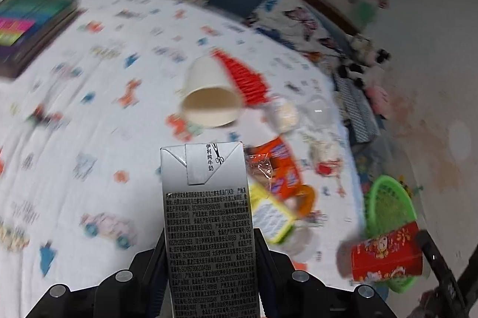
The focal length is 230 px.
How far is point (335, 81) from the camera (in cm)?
115.7
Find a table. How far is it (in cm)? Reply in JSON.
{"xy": [43, 132], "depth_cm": 20.1}
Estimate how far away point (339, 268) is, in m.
0.289
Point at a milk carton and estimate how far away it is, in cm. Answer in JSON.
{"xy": [208, 240], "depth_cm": 9.8}
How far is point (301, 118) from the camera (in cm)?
40.2
